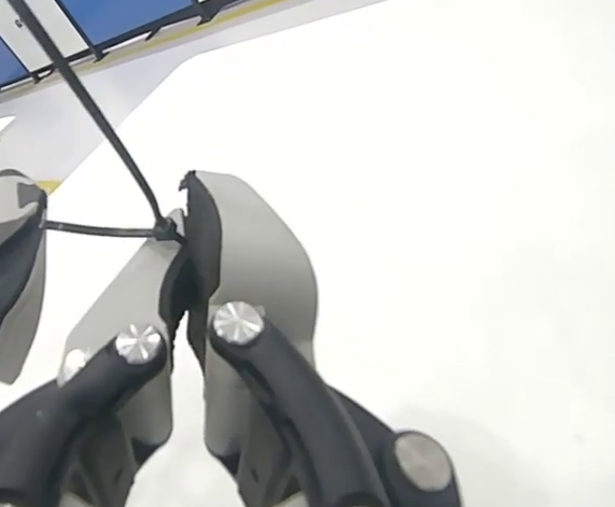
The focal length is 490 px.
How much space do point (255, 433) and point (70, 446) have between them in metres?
0.031

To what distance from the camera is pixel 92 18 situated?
2.643 m

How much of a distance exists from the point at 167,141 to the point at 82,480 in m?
0.441

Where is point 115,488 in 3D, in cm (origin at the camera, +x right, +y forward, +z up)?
(-3.4, 8.2, -4.0)

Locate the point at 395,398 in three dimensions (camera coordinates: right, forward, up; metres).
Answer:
(0.034, 0.221, -0.061)

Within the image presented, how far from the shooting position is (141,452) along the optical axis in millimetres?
88

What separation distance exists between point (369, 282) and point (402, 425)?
76 millimetres

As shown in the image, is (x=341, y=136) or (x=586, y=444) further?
(x=341, y=136)

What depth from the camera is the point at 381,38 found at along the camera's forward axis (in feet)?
1.386

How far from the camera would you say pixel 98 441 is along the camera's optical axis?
0.246 feet

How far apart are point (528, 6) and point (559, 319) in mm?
255

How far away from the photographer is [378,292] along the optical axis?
0.259 meters

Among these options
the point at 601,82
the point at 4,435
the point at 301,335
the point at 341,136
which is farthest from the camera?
the point at 341,136

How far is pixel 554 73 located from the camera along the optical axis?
304mm

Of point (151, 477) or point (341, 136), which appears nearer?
point (151, 477)

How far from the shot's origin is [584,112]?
0.276m

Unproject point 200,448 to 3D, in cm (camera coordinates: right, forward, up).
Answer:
(-5.5, 24.2, -9.6)

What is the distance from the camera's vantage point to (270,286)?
0.098 meters

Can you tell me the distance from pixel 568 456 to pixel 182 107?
45.4 cm

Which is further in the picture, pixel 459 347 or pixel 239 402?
pixel 459 347

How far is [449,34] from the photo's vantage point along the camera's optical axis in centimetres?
38.0

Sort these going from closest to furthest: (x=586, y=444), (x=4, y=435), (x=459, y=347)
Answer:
(x=4, y=435)
(x=586, y=444)
(x=459, y=347)
